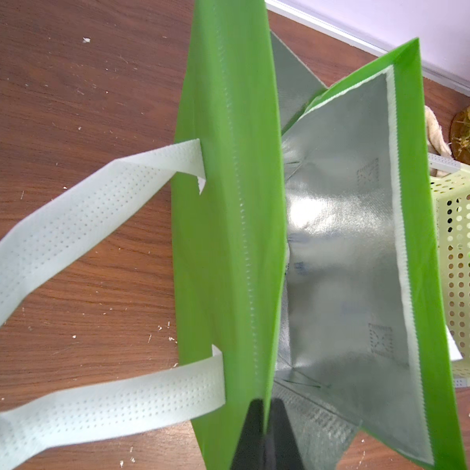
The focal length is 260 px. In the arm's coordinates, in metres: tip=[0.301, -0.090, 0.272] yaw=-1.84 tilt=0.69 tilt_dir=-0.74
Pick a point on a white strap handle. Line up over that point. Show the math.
White strap handle: pixel (29, 247)
Where the gripper would land: (249, 391)
Gap right in the image ≈ -0.081 m
Gap up in the image ≈ 0.053 m
Image right, in the arm's axes = (cos(yaw), sin(yaw)) = (cos(-1.84), sin(-1.84)) = (-0.266, -0.964)
Image up, in the arm's axes = (-sin(yaw), cos(yaw)) = (0.964, -0.266)
Move = gap right × image right + gap up × image up = -0.081 × (-0.266, -0.964) + 0.053 × (0.964, -0.266) = (0.073, 0.064) m
Target = tip + move = (0.301, -0.090) + (0.073, 0.064) = (0.374, -0.026) m
Distance to move = √(0.073² + 0.064²) = 0.097 m
Lined up before moving (within 0.02 m)? 0.097 ≥ 0.02, so no
